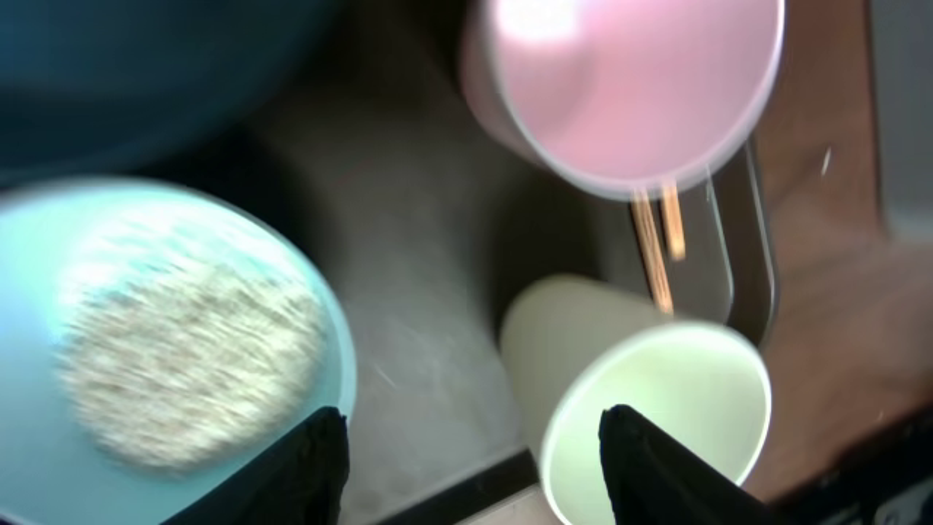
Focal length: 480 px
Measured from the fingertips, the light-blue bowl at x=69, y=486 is 15 cm away.
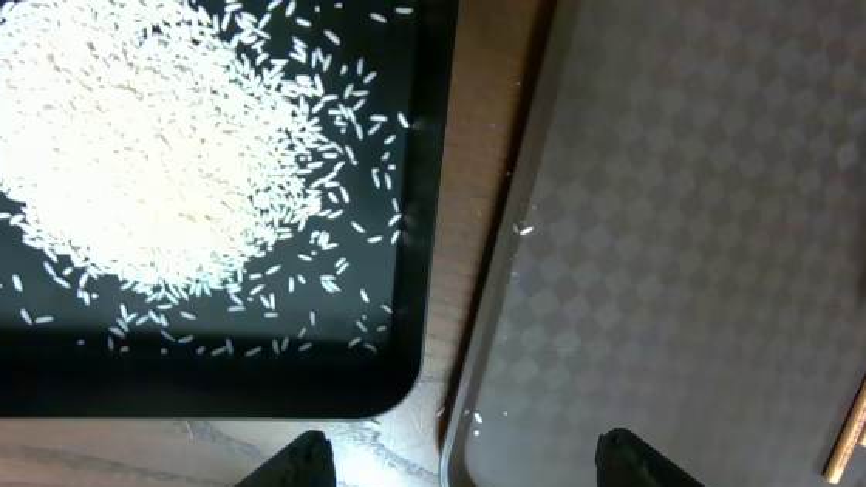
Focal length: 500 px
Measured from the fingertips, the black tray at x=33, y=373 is 20 cm away.
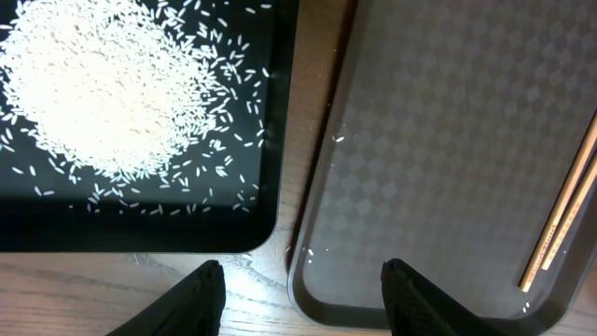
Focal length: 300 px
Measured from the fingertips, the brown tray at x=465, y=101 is 22 cm away.
